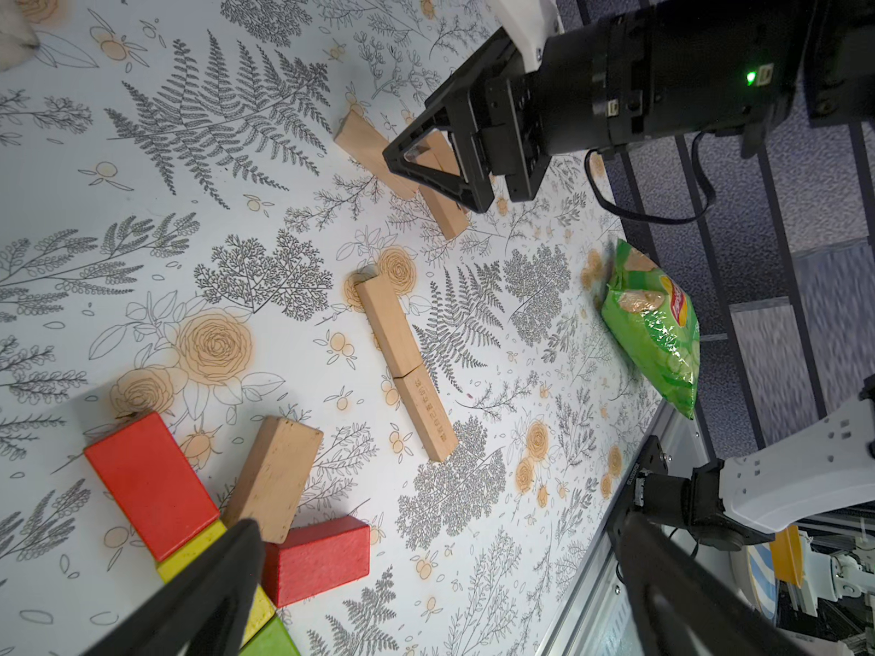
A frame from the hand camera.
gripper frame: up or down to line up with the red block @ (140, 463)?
Down

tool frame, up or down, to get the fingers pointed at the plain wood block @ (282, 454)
Down

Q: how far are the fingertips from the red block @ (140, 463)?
6.1 inches

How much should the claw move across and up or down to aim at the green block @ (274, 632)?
Left by 3.4 inches and down by 5.4 inches

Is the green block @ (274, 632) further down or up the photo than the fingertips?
Down

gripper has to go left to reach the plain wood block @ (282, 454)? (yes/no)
Yes

